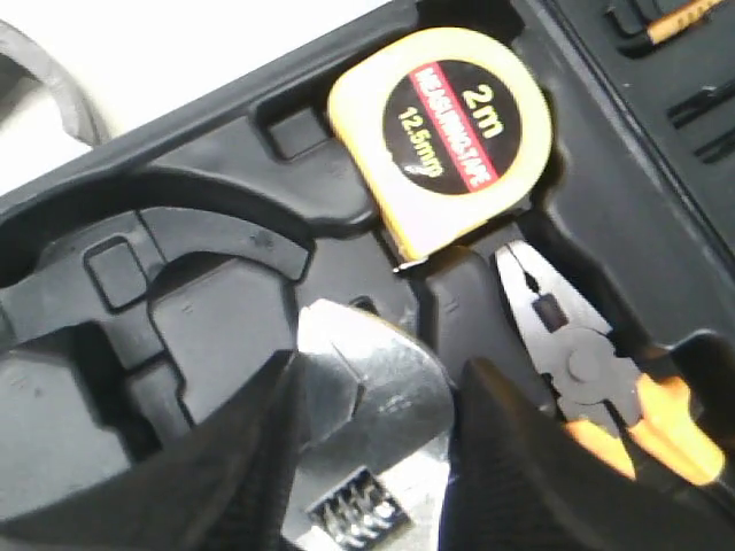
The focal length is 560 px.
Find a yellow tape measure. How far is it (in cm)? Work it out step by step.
Location: (440, 117)
Opposite edges: (399, 40), (493, 215)
Span in pixels = √((493 - 399)² + (215 - 40)²) = 199 px
True span ≈ 5.5 cm
Distance = focal length × true span / span in pixels = 560 × 5.5 / 199 = 15.5 cm
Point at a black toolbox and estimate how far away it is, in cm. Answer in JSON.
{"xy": [139, 211], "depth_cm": 17.5}
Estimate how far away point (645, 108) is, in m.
0.160
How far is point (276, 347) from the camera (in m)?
0.149
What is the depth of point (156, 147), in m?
0.155
